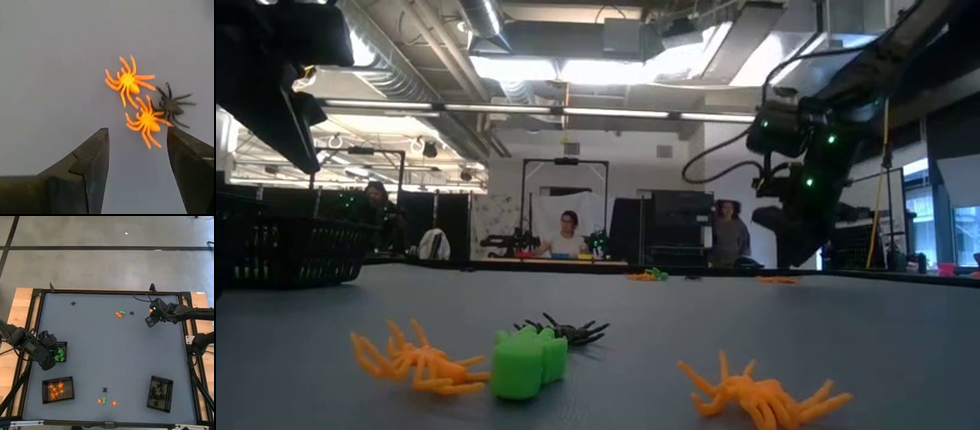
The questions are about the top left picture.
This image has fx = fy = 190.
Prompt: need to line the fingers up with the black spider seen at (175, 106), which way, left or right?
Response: Should be right.

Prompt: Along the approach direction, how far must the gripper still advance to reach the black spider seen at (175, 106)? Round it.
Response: It's 4 cm.

